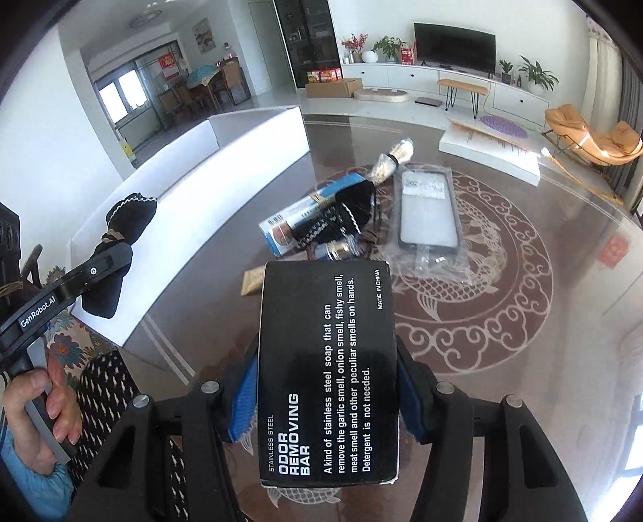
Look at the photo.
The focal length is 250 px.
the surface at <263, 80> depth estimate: 344.6 cm
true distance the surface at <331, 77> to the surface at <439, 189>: 298.1 cm
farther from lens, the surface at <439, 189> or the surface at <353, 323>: The surface at <439, 189>
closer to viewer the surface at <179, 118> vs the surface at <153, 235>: The surface at <153, 235>
